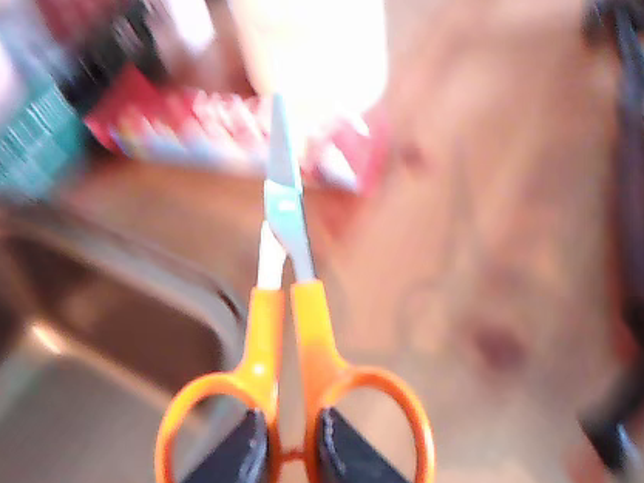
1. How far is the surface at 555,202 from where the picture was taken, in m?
0.32
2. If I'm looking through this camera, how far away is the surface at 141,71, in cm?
39
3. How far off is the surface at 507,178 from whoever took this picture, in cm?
34
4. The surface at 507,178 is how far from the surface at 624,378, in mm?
109
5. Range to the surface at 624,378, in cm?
27
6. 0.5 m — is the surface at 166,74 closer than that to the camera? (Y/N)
Y.
